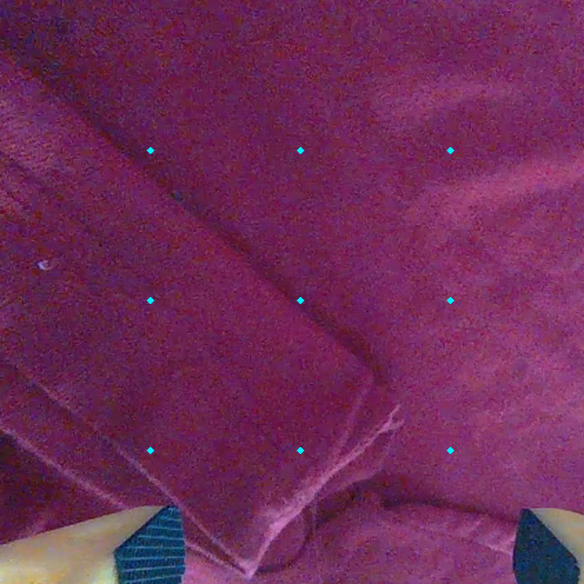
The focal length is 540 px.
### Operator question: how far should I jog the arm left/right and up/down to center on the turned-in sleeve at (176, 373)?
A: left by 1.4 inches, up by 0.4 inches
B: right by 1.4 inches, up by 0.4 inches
A: left by 1.4 inches, up by 0.4 inches

